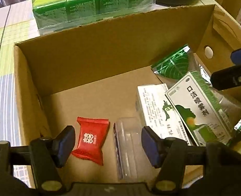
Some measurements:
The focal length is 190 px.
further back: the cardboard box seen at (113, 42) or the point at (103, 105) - the point at (103, 105)
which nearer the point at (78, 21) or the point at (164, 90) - the point at (164, 90)
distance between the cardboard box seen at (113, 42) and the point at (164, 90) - 113mm
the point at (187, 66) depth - 314mm
